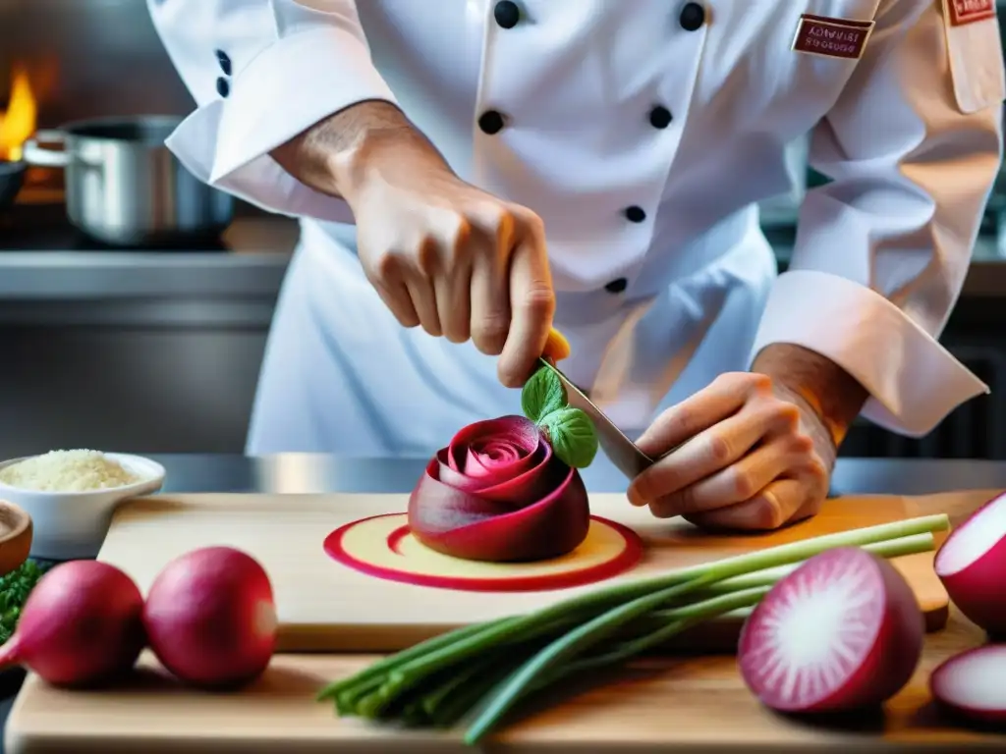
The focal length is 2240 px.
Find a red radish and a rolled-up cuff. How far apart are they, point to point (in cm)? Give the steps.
Red radish: pixel (832, 634), depth ≈ 106.5 cm
Rolled-up cuff: pixel (868, 349), depth ≈ 147.3 cm
Gap in the image plane ≈ 16.4 cm
Depth gap = 147.3 - 106.5 = 40.8 cm
Distance = √(gap in the image plane² + depth gap²) = √(16.4² + 40.8²) = 44.0 cm
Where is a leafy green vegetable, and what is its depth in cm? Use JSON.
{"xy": [586, 631], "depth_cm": 109.8}
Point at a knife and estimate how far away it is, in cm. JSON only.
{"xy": [605, 430], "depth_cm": 131.5}
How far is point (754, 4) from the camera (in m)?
1.492
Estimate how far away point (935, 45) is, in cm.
151.1
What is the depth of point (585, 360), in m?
1.627
